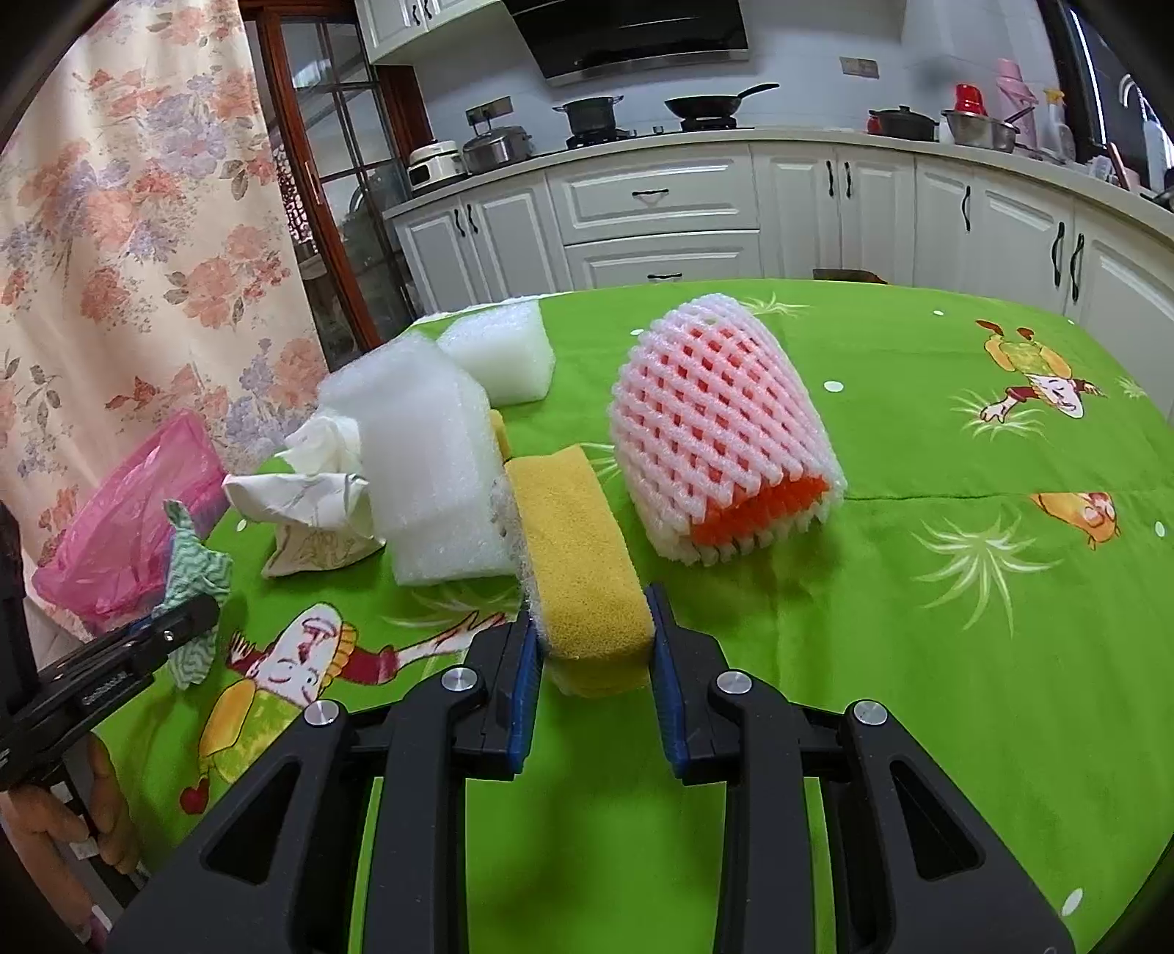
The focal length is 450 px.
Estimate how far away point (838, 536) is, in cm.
15.9
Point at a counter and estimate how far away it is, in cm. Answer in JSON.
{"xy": [807, 137], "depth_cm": 100.3}
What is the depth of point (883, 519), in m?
0.158
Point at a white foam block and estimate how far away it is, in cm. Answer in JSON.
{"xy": [434, 470], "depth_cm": 16.1}
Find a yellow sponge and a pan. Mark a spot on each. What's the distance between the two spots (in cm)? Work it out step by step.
Yellow sponge: pixel (573, 558), depth ≈ 10.4 cm
Pan: pixel (705, 103), depth ≈ 117.9 cm
Offset across the image ≈ 147.9 cm
Depth offset = 117.9 − 10.4 = 107.5 cm
Total distance = √(offset across the image² + depth offset²) = √(147.9² + 107.5²) = 182.8 cm
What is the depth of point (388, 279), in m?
1.932
